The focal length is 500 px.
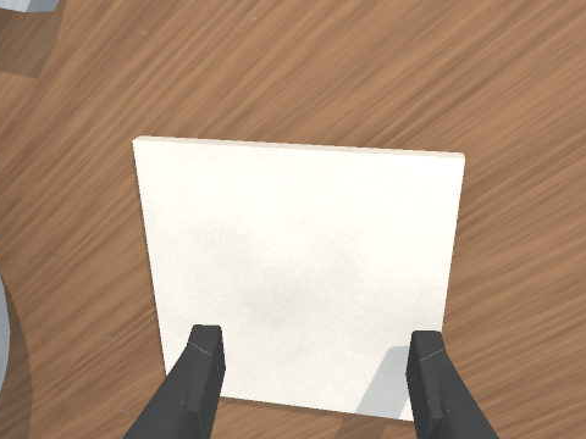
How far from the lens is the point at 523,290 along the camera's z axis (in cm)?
12.5

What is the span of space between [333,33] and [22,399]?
0.536 ft

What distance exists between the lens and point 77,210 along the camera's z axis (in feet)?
0.467

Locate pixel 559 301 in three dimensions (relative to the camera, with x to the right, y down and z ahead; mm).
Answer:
(68, 21, 124)

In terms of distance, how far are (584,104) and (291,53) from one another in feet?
0.213

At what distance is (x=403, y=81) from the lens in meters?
0.110

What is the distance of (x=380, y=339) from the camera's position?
13.4 cm

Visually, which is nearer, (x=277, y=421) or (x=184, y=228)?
(x=184, y=228)

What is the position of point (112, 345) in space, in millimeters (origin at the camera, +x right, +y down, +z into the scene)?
(-57, 40, 161)

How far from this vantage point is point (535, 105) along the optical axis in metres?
0.107

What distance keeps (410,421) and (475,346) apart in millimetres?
33

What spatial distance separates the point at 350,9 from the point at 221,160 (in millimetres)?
46

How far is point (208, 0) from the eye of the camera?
0.112m

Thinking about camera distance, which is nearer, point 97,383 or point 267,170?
point 267,170

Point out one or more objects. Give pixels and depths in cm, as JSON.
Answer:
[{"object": "tile", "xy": [300, 262], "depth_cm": 13.0}]

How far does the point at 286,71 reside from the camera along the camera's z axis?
115 mm

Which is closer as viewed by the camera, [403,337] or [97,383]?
[403,337]

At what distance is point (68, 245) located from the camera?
0.148 m
